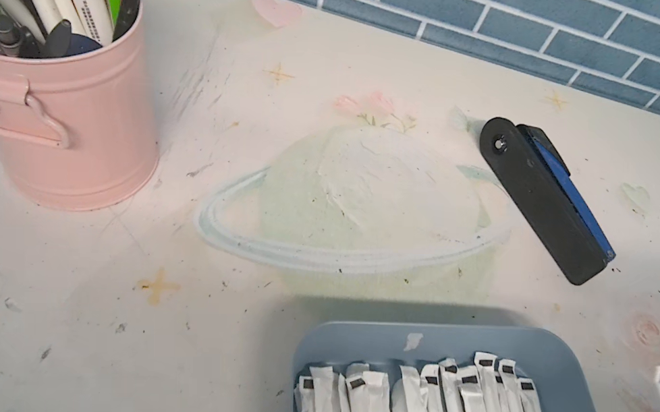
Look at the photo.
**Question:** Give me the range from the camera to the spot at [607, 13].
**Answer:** ~500 millimetres.

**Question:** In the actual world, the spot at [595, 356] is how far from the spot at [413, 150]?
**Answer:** ~217 millimetres.

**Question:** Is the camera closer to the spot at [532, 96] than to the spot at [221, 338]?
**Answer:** No.

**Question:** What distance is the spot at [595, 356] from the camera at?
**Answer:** ~338 millimetres.

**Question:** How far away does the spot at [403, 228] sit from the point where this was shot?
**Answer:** ~361 millimetres.

